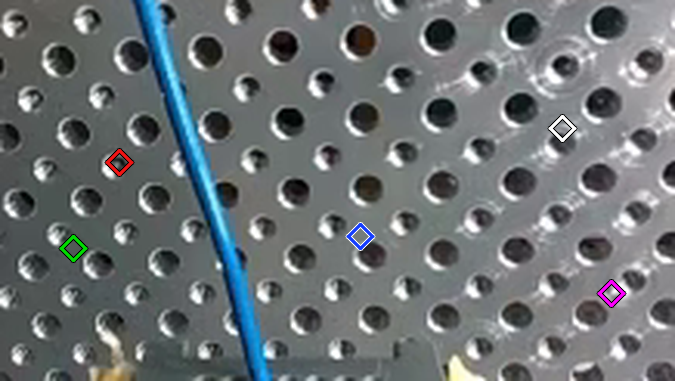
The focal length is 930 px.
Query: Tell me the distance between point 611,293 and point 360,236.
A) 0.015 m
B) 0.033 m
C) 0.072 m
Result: C) 0.072 m
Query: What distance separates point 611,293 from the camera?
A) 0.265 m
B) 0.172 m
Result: A) 0.265 m
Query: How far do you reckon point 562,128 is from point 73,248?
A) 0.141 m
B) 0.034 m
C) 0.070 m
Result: A) 0.141 m
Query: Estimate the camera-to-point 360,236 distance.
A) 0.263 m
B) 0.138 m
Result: A) 0.263 m
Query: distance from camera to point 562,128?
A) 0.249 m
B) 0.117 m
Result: A) 0.249 m
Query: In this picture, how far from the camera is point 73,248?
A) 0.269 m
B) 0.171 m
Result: A) 0.269 m
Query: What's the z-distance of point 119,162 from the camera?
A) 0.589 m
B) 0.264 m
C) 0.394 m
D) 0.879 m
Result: B) 0.264 m
